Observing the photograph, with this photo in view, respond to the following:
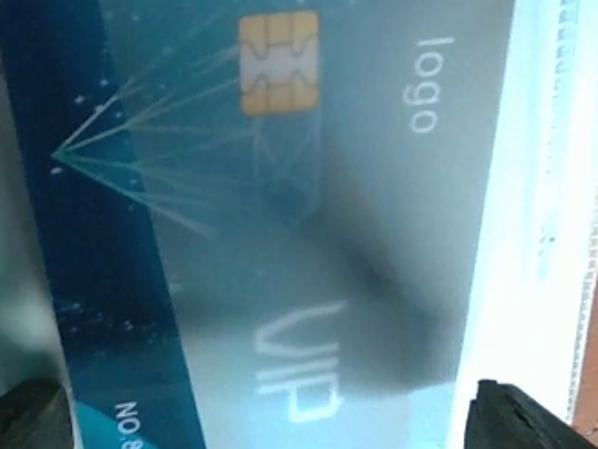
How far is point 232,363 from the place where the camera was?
0.101 m

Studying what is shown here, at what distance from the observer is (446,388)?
0.384 ft

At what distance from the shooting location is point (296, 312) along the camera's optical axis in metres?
0.100

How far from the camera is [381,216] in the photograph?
0.318 ft

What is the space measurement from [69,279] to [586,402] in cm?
9.2

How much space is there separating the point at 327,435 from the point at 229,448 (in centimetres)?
1.6

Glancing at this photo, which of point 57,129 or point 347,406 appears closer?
point 57,129

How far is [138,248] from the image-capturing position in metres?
0.088

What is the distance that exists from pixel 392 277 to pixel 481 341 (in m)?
0.022

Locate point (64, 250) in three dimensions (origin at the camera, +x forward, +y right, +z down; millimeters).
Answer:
(85, -28, 3)

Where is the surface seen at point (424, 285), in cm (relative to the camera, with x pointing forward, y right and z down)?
(10.5, 1.8, 0.9)

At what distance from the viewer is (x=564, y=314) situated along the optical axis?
11.7 cm

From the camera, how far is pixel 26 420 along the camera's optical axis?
0.085m

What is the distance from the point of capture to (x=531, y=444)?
8.1cm

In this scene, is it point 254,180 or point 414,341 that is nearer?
point 254,180

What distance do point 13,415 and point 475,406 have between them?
0.060m

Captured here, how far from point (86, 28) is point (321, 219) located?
39 mm

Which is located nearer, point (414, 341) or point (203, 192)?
point (203, 192)

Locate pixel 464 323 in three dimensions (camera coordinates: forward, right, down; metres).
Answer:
(0.112, 0.025, 0.015)

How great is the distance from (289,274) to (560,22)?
0.048 metres

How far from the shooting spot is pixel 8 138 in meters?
0.077
